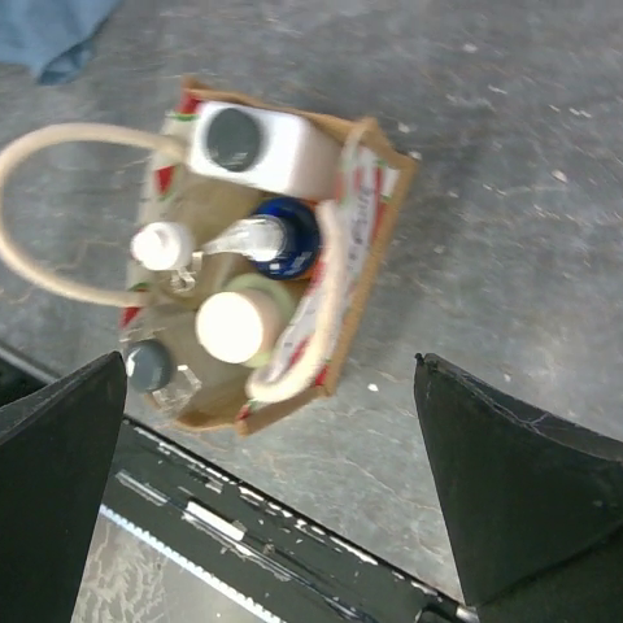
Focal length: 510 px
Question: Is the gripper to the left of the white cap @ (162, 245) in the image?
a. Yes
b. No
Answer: b

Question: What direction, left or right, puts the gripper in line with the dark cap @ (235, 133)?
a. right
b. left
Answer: b

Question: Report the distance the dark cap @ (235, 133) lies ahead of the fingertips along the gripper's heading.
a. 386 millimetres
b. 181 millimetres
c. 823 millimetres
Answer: b

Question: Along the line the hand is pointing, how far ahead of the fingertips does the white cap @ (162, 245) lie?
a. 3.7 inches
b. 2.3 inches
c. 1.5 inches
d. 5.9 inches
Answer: d

